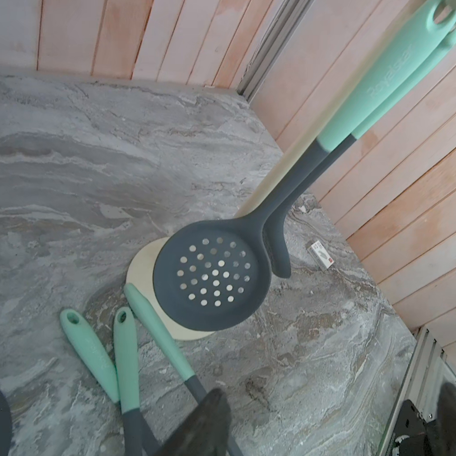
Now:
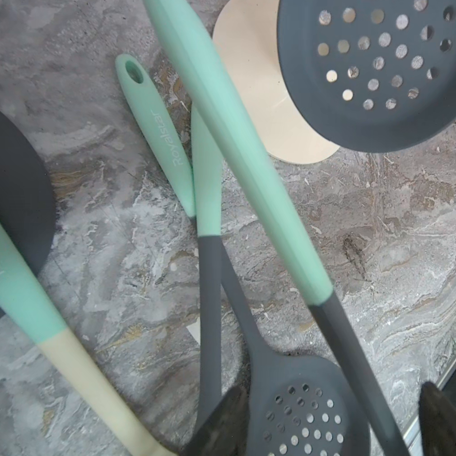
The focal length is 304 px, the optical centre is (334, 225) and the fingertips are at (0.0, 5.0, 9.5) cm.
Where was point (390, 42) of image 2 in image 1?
[218, 273]
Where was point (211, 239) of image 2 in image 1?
[132, 414]
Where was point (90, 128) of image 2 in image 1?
[40, 363]
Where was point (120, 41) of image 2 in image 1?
[62, 302]
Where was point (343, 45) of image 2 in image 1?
[194, 281]
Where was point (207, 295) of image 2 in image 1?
out of view
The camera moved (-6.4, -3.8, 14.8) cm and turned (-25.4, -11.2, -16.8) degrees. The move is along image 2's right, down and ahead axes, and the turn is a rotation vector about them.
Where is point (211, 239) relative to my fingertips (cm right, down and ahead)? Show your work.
Same point in image 1: (132, 414)
Lens distortion: small, but non-square pixels can throw off triangulation
Depth ≈ 21.2 cm
Right of the camera = (x − centre x) × depth ÷ focal length = (211 − 334) × 21.2 ÷ 304 = -8.6 cm
Down from the camera = (y − centre y) × depth ÷ focal length = (239 − 225) × 21.2 ÷ 304 = 1.0 cm
Offset = (right, down, depth) − fingertips = (-8.6, 1.0, 21.2) − (0.0, 5.0, 9.5) = (-8.6, -4.0, 11.7) cm
If I closed now, would that point be between the fingertips? no
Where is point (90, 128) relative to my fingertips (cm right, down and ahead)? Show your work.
Same point in image 1: (40, 363)
Lens distortion: small
Corrected for the turn = (40, 363) rotated by (25.4, 11.2, 16.8) degrees = (141, 147)
Shift in x = 141 − 90 = 51 px
Pixels from centre = 141 − 334 = -193 px
Depth = (focal length × move right − pixels from centre × move ahead) ÷ shift = (304 × (-6.4) − (-193) × 14.8) ÷ 51 = (-1945.6 − (-2856.4)) ÷ 51 = 910.8 ÷ 51 = 17.9 cm
Right of the camera ≈ -14.4 cm
Down from the camera ≈ -5.4 cm
Offset = (right, down, depth) − fingertips = (-14.4, -5.4, 17.9) − (0.0, 5.0, 9.5) = (-14.4, -10.4, 8.4) cm
If I closed now, would that point be between the fingertips? no
